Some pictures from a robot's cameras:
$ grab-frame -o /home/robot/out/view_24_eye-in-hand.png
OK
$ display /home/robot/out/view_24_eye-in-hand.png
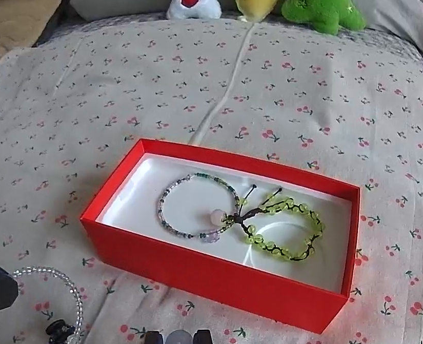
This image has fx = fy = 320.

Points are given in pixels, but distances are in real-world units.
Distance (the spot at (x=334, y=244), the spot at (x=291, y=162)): 117 mm
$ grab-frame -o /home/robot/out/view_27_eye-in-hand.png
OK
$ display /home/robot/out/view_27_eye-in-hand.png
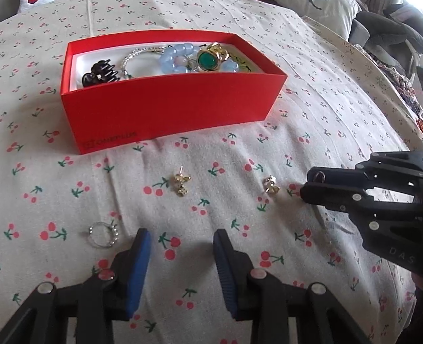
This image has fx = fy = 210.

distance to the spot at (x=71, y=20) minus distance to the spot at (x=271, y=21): -186 mm
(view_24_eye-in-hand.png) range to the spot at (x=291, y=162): 299 mm
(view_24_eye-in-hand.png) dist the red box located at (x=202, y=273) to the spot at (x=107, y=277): 86 mm
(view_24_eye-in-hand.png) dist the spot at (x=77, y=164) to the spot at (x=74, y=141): 53 mm
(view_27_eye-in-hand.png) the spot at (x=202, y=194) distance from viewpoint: 144 mm
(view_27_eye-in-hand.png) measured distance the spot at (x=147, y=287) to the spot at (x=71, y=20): 415 mm
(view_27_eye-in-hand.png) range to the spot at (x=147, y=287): 97 mm
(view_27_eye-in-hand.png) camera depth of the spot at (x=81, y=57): 139 mm
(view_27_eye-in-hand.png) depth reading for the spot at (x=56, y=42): 211 mm
